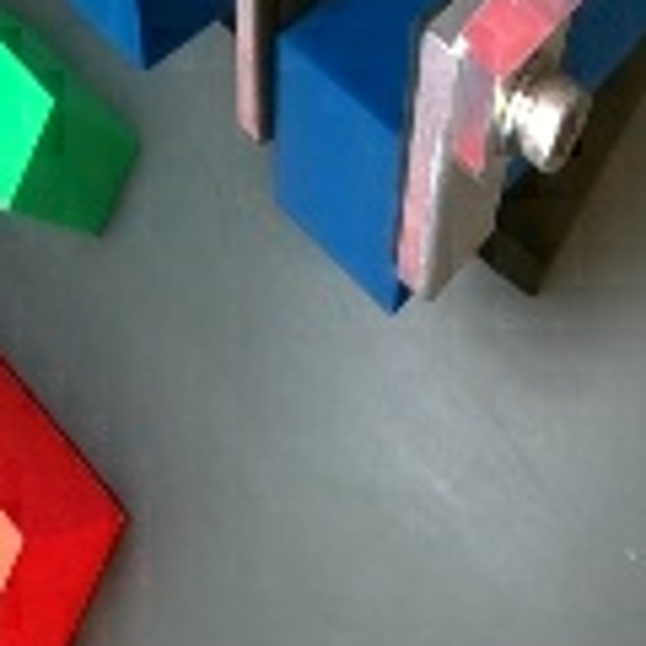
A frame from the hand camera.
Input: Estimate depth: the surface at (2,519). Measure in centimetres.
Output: 23.5 centimetres
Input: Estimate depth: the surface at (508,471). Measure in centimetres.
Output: 23.8 centimetres
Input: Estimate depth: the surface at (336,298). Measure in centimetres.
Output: 25.9 centimetres
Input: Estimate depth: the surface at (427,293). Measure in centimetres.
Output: 13.7 centimetres
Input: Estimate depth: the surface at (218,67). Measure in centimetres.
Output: 27.7 centimetres
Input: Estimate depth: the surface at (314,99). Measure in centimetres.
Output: 14.5 centimetres
